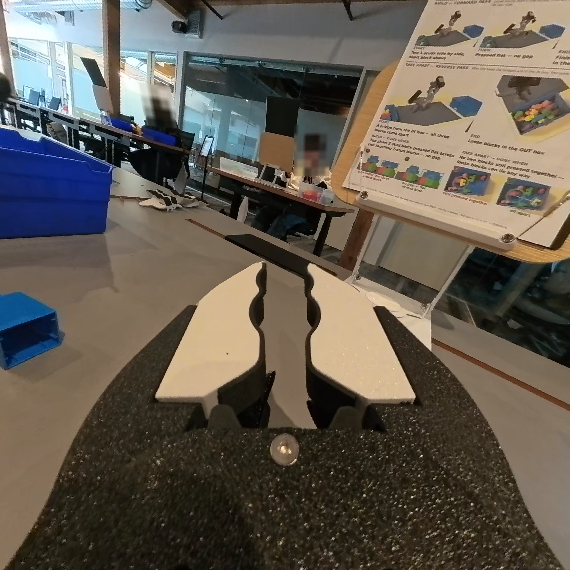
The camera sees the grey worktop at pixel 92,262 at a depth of one foot.
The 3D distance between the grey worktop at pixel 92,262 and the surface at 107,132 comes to twelve feet.
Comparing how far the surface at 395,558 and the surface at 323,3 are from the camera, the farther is the surface at 323,3.
